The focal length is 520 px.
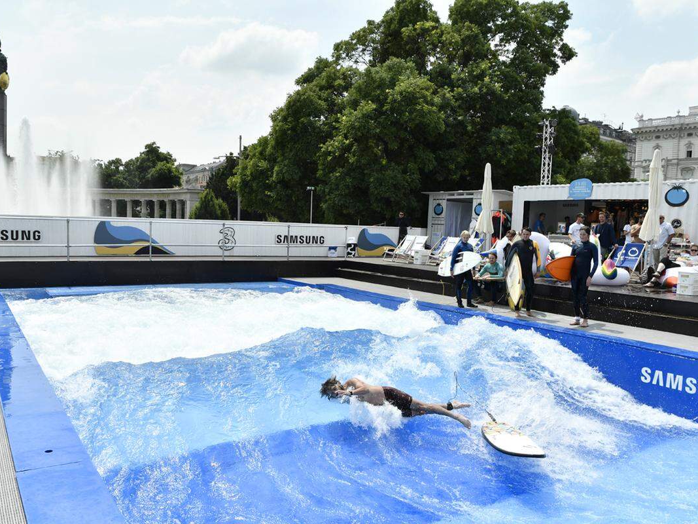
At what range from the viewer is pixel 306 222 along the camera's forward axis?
33.2m

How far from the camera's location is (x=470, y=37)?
2703 cm

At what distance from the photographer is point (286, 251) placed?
18275mm

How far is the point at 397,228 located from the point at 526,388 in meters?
13.9

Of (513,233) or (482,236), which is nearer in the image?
(513,233)

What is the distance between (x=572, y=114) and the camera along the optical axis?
3050 cm

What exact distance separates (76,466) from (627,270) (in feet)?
39.4

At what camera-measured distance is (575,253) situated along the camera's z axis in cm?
933

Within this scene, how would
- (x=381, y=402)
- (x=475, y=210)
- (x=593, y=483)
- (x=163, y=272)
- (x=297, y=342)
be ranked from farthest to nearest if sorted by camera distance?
(x=475, y=210) > (x=163, y=272) > (x=297, y=342) > (x=381, y=402) > (x=593, y=483)

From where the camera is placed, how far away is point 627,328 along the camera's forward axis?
9.19m

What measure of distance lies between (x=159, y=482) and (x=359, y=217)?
22.4 m

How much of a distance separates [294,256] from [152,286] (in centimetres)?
524

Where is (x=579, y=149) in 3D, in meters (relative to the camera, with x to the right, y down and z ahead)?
(13.50, -6.61, 30.35)

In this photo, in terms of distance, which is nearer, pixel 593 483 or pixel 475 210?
pixel 593 483

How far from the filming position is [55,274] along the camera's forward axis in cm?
1377

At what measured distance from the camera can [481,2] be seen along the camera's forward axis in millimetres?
27460

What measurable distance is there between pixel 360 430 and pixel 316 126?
80.8 ft

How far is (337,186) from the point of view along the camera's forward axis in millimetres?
25761

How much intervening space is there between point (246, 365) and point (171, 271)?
318 inches

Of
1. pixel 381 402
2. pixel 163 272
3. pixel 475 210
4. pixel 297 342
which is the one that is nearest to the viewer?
pixel 381 402

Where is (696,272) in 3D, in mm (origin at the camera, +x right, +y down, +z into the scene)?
(6426, 187, 9517)

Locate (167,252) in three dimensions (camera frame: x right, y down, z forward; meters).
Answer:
(-5.58, -0.29, 16.30)

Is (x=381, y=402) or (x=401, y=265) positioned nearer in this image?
(x=381, y=402)
